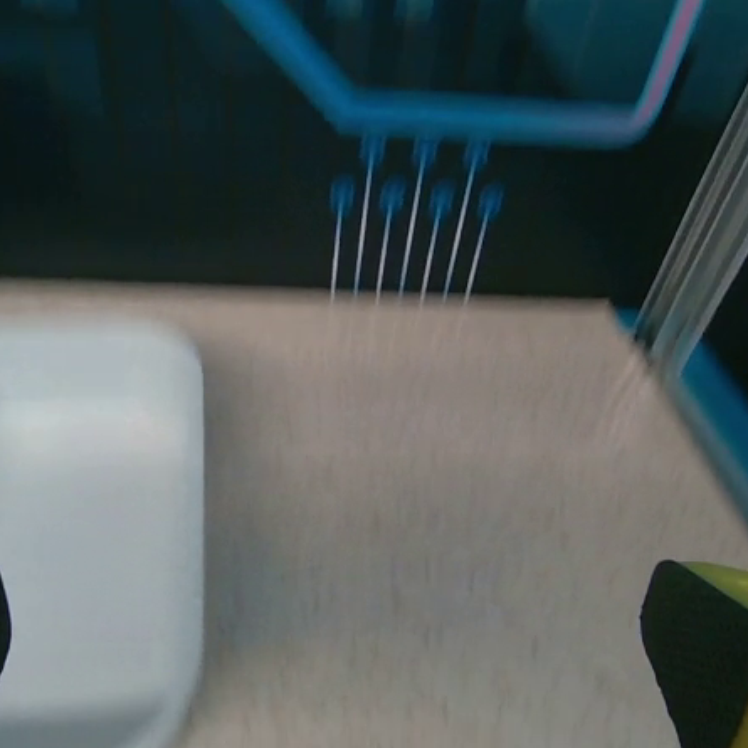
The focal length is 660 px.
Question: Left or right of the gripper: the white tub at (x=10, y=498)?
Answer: left

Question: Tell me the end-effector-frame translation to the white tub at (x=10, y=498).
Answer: left by 16.5 cm, then down by 15.2 cm, then forward by 21.0 cm

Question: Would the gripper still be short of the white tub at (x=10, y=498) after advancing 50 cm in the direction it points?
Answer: no

